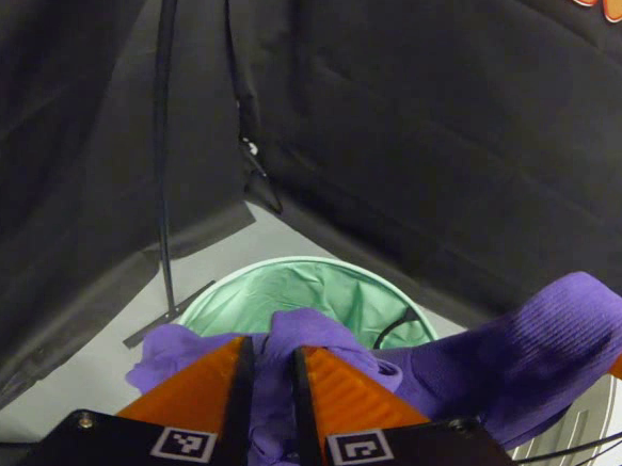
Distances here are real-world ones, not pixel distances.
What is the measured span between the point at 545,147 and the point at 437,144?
0.840 ft

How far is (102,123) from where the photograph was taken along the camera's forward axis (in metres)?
0.52

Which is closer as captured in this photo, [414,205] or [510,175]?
[510,175]

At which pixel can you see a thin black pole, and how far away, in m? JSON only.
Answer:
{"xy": [162, 127], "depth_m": 0.357}

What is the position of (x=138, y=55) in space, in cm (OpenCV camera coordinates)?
(-32.5, -37.6, 50.3)

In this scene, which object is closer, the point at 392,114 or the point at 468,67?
the point at 468,67

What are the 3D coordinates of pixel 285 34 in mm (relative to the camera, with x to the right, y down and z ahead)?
(-51, -521, 667)

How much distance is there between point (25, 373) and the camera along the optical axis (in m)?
0.54

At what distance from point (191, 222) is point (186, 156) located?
21.7 centimetres

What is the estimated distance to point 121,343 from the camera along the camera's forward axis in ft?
2.26

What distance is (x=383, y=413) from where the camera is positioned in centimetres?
8.8

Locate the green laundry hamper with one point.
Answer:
(336, 293)

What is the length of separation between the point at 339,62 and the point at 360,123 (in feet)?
0.55

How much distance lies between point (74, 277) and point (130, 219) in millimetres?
216

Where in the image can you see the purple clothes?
[517, 357]

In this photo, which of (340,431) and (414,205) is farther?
(414,205)

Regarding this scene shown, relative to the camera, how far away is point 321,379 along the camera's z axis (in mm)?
110

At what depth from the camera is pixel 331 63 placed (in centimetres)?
67.8

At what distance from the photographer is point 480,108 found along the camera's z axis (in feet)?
2.01

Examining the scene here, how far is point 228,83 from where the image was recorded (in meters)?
0.72
